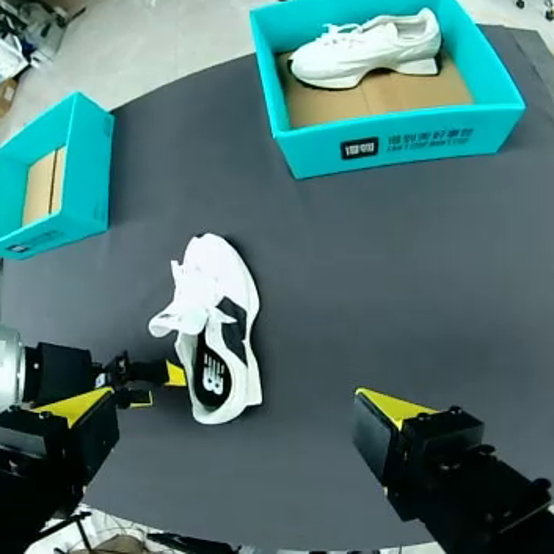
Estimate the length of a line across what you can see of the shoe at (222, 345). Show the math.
Actual size ≈ 24.9 cm
Edge pixels: (180, 263), (252, 404)
Apparent size = √((252 − 180)² + (404 − 263)²) = 158 px
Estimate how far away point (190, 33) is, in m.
1.717
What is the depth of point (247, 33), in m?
1.555
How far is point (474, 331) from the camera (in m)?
0.395
